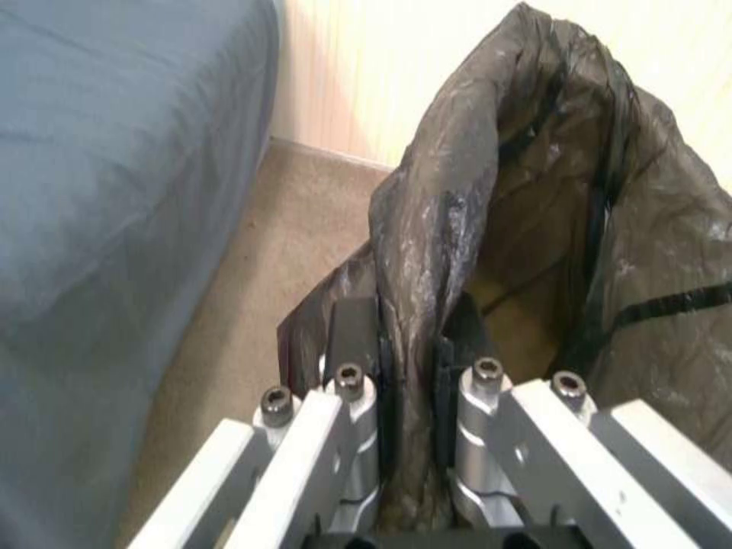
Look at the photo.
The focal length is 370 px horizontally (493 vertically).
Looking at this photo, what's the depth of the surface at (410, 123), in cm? 85.6 centimetres
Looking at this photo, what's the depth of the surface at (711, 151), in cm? 76.1 centimetres
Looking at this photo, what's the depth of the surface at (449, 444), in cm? 10.5 centimetres
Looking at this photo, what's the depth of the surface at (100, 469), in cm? 29.3 centimetres
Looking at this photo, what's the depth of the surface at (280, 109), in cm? 89.0 centimetres
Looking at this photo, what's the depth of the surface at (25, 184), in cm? 25.9 centimetres
